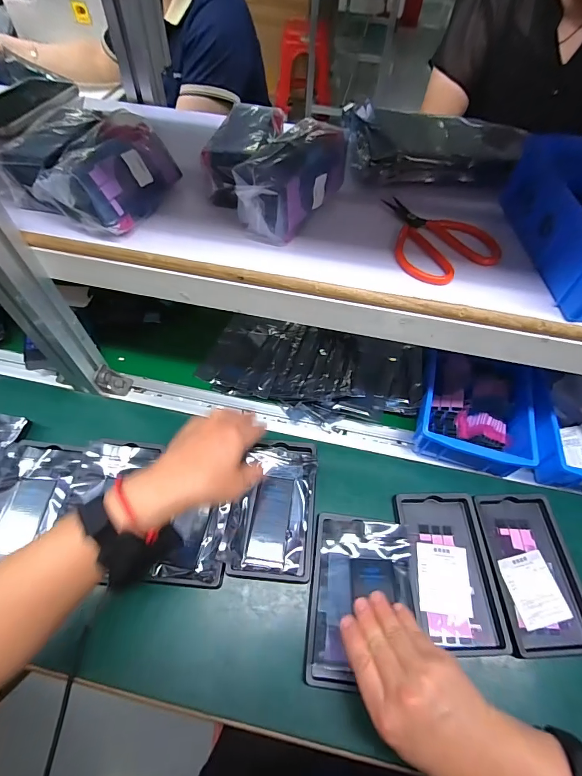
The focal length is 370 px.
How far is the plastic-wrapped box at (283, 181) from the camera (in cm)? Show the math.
Opposite edges: (340, 128), (246, 228)
Real size ≈ 13.4 cm
Size in pixels = √((340 − 246)² + (228 − 128)²) = 137 px
Distance = focal length × real size / size in pixels = 370 × 13.4 / 137 = 36.2 cm
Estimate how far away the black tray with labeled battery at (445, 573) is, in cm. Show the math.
Opposite edges: (427, 493), (469, 650)
Real size ≈ 18.1 cm
Size in pixels = √((469 − 427)² + (650 − 493)²) = 163 px
Distance = focal length × real size / size in pixels = 370 × 18.1 / 163 = 41.1 cm
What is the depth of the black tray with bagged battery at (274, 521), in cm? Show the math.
Opposite edges: (273, 443), (263, 580)
Real size ≈ 16.4 cm
Size in pixels = √((273 − 263)² + (580 − 443)²) = 137 px
Distance = focal length × real size / size in pixels = 370 × 16.4 / 137 = 44.3 cm
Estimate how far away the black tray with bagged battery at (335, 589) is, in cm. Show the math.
Opposite edges: (365, 519), (349, 688)
Real size ≈ 17.8 cm
Size in pixels = √((365 − 349)² + (688 − 519)²) = 170 px
Distance = focal length × real size / size in pixels = 370 × 17.8 / 170 = 38.7 cm
